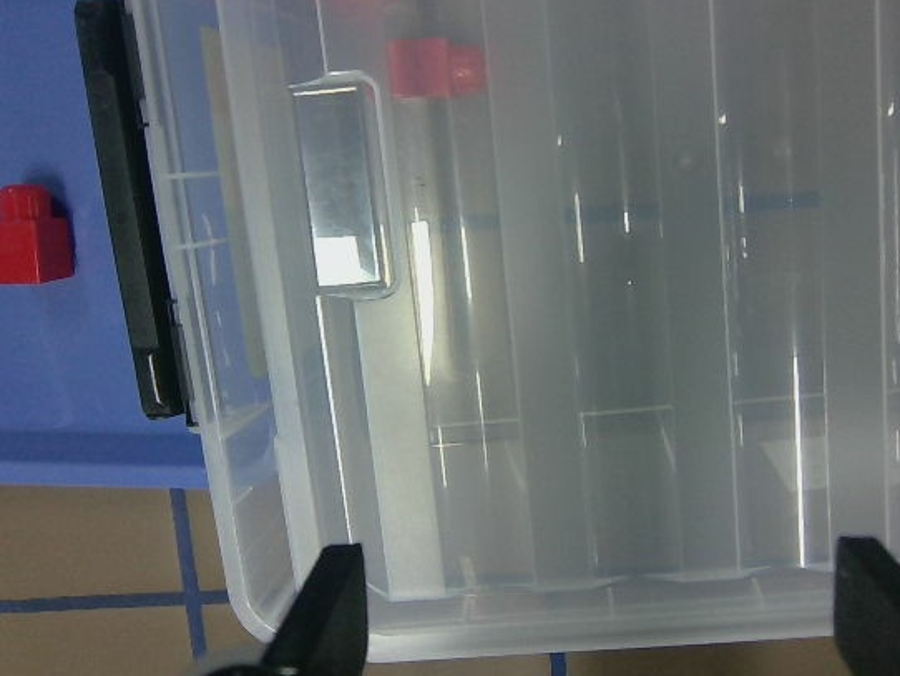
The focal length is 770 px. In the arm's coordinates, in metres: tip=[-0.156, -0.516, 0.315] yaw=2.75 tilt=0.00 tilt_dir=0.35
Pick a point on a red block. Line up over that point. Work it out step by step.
Red block: at (34, 231)
Spot straight below the gripper: (561, 315)
Gap right in the picture ≈ -0.302 m
Gap up in the picture ≈ 0.059 m
Picture right, in the arm's axes = (cos(yaw), sin(yaw)) = (cos(2.75), sin(2.75)) = (-0.924, 0.382)
Picture up, in the arm's axes = (-sin(yaw), cos(yaw)) = (-0.382, -0.924)
Move = gap right × picture right + gap up × picture up = -0.302 × (-0.924, 0.382) + 0.059 × (-0.382, -0.924) = (0.257, -0.170) m
Goal = tip + move = (-0.156, -0.516) + (0.257, -0.170) = (0.101, -0.686) m
Distance to move = √(0.257² + (-0.170)²) = 0.308 m
Lined up before the move (within 0.02 m)? 0.308 ≥ 0.02, so no
